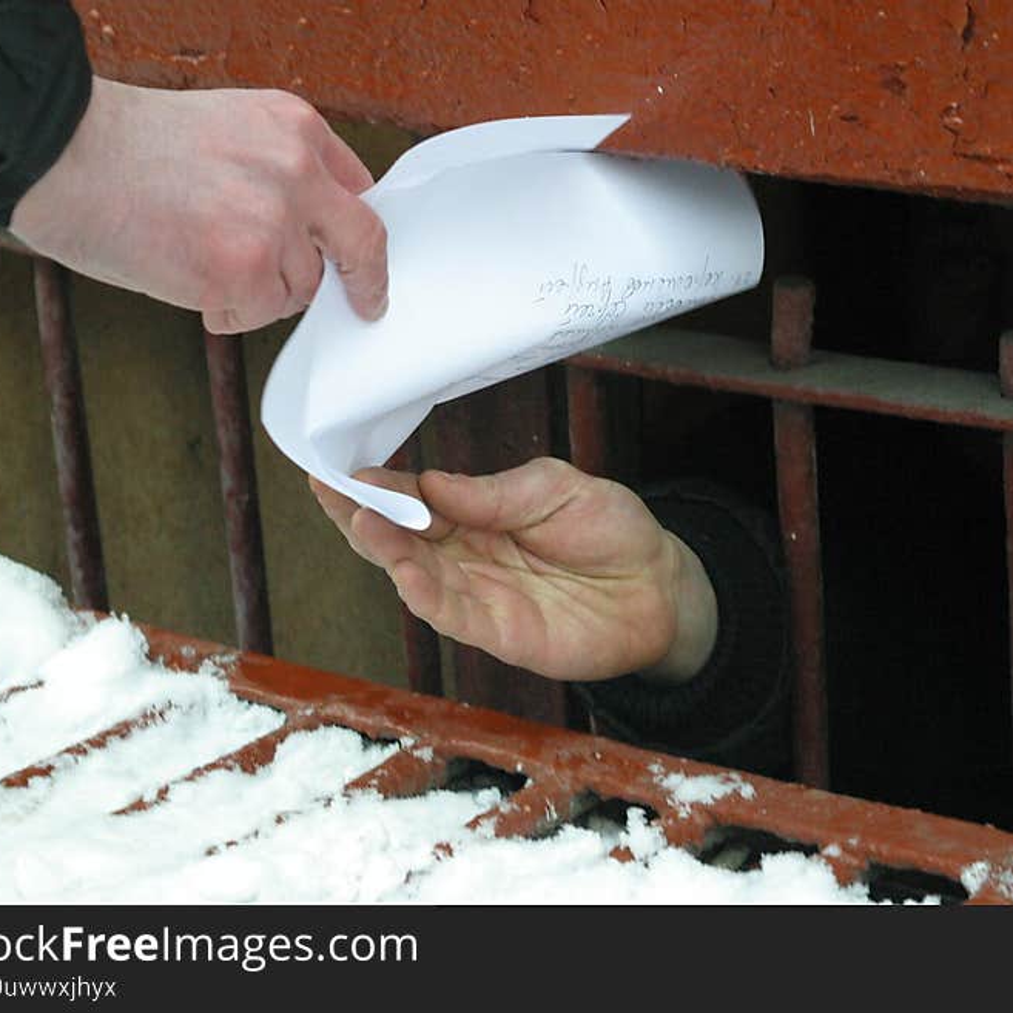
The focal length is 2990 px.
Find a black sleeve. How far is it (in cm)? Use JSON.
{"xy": [739, 656], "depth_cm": 152.9}
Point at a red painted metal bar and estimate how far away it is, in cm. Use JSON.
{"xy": [936, 397], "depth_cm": 143.9}
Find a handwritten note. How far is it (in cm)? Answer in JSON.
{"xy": [503, 282], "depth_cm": 128.9}
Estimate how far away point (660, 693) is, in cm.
154.5
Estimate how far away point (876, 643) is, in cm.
165.1
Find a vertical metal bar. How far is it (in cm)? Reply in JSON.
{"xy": [799, 532], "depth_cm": 151.2}
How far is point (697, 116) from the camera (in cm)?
134.4
